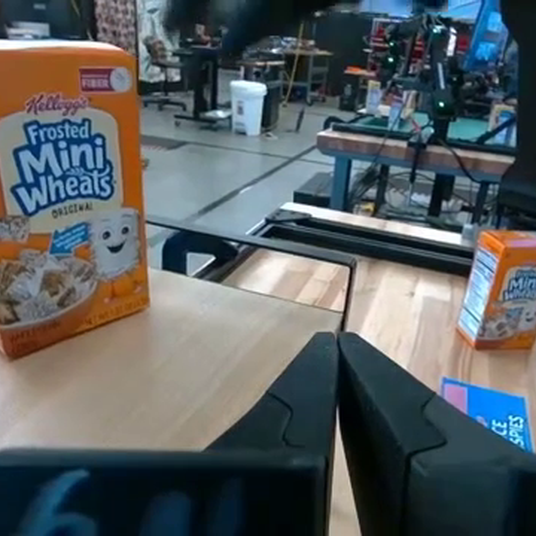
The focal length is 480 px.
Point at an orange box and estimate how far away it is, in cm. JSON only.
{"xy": [27, 106], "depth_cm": 17.7}
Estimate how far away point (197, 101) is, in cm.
608.3
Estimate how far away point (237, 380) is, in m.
0.208
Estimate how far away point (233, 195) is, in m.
3.817
